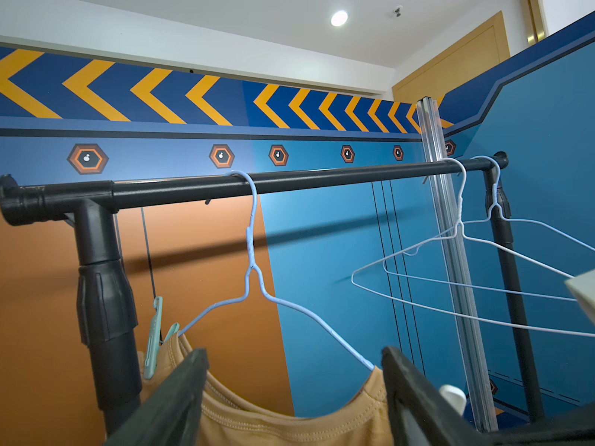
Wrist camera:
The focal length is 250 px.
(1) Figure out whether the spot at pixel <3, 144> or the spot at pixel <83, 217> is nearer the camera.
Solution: the spot at pixel <83, 217>
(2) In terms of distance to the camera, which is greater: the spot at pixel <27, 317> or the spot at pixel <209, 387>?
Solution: the spot at pixel <27, 317>
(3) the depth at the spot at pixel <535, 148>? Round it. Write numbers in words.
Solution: fifty-nine centimetres
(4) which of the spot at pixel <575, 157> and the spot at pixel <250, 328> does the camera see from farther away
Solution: the spot at pixel <575, 157>
